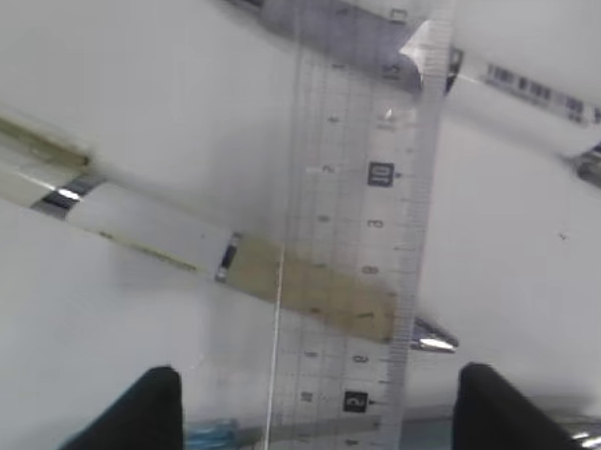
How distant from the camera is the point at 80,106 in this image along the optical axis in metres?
0.135

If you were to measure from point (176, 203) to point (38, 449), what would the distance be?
68mm

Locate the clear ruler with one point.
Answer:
(365, 263)

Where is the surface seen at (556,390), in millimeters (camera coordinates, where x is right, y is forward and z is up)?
(58, 149, -38)

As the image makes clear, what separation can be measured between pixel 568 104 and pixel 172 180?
0.260 feet

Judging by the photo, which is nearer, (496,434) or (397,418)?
(496,434)

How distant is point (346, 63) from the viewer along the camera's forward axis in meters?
0.131

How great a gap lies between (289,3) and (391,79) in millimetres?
24

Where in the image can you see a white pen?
(166,237)

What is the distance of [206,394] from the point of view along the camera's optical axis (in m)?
0.150

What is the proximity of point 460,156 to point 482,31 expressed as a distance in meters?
0.025

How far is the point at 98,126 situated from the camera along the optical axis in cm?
13.6

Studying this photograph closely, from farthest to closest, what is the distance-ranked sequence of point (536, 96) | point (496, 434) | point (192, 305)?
point (192, 305) > point (536, 96) > point (496, 434)

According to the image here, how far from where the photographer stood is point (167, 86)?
135 mm

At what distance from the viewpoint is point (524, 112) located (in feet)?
0.415

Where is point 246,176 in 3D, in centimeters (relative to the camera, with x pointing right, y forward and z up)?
(-1.1, 13.8, 1.0)

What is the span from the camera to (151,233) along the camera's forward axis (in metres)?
0.132

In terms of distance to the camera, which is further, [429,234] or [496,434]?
[429,234]

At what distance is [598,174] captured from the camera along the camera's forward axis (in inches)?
5.24

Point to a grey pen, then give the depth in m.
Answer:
[339, 28], 0.125 m
